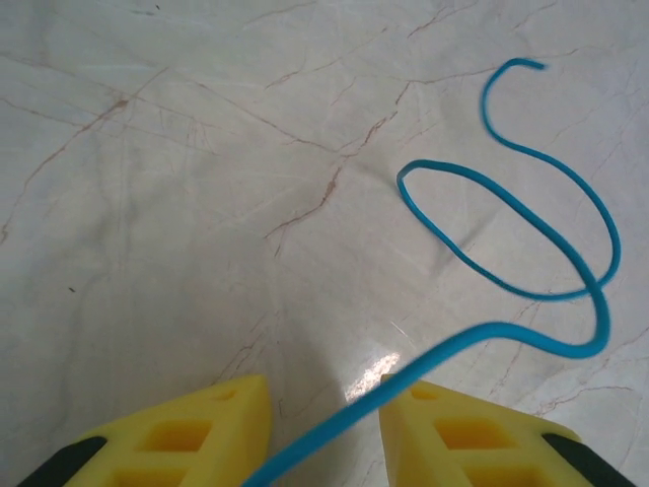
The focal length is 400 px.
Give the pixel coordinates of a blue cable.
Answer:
(486,326)

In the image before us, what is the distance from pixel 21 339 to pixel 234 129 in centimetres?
6.4

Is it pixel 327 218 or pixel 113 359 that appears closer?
pixel 113 359

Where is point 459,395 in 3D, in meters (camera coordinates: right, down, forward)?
(0.028, 0.030, 0.078)

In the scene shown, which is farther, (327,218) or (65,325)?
(327,218)

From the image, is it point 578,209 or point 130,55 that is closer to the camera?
point 130,55

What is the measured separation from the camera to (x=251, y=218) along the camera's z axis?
0.322 feet

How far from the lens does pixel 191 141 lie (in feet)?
0.308

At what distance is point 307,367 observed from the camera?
0.100 m

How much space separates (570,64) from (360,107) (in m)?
0.104

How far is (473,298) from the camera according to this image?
124 millimetres

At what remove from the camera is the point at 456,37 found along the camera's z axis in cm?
13.3

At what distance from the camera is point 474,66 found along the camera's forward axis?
13.5 centimetres

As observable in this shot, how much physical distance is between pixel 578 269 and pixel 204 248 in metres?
0.134

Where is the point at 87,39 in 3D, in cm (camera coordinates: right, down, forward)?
(-5.1, -4.6, 8.7)

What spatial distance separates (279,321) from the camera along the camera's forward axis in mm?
98

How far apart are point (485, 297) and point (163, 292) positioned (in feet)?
0.312

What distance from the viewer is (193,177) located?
0.093 metres
